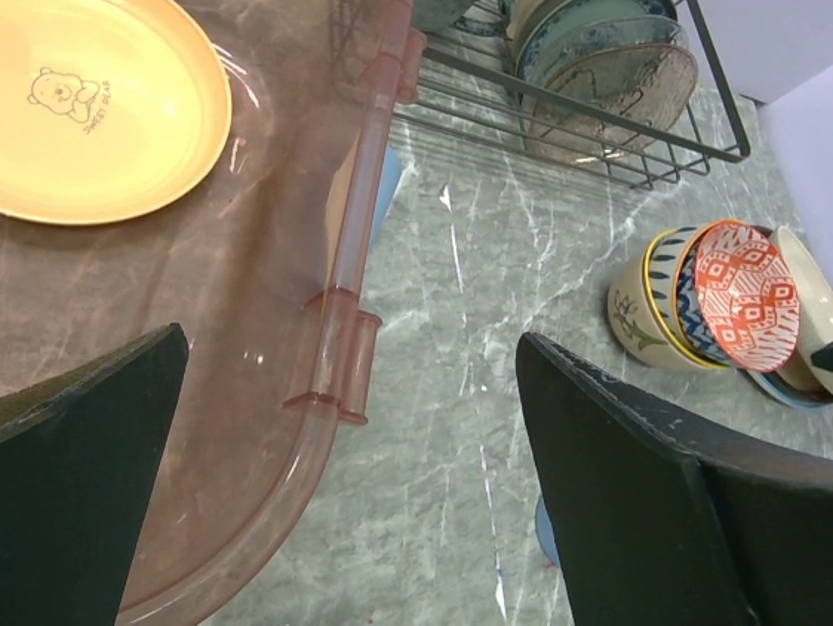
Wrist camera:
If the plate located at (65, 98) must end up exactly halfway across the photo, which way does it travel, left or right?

right

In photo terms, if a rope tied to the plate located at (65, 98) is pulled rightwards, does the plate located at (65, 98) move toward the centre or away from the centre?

toward the centre

